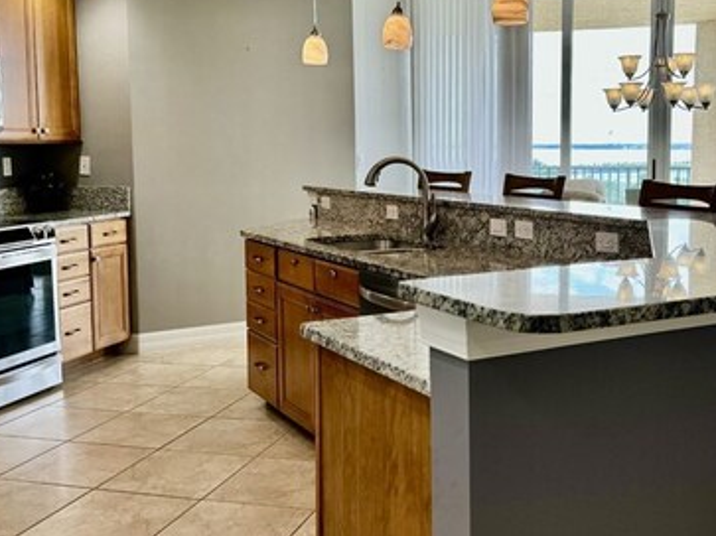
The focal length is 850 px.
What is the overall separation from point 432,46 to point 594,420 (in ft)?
21.1

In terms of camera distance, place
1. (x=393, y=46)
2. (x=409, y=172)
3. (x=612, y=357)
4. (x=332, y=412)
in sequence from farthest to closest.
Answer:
(x=409, y=172) > (x=393, y=46) > (x=332, y=412) > (x=612, y=357)

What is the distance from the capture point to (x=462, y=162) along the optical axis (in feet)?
24.7

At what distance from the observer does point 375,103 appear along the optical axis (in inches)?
288

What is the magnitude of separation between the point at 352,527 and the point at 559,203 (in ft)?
6.63

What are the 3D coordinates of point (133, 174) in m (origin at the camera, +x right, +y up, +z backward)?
(-1.44, 0.61, -5.64)

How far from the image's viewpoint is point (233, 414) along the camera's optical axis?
4.36 meters

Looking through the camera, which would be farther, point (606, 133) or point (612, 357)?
point (606, 133)

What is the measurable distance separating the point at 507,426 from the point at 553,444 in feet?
0.33

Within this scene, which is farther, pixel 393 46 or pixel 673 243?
pixel 393 46

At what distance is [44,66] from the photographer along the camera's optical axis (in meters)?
5.45

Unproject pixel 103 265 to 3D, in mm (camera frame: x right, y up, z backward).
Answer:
(-1558, 26, -5449)

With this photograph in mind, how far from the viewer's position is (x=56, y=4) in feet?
18.2

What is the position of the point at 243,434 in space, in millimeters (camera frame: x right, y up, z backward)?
(-518, -766, -4045)

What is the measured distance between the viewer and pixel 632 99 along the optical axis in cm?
610

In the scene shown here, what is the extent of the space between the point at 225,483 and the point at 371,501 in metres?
1.92

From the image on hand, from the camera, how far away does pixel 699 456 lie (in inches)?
59.3

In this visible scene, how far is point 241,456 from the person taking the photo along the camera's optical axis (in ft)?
12.4

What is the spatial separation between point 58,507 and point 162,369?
6.66 feet

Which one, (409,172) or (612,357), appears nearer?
(612,357)

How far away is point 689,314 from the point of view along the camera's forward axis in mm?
1279

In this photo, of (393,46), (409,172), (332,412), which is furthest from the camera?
(409,172)

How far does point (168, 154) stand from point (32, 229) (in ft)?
4.11
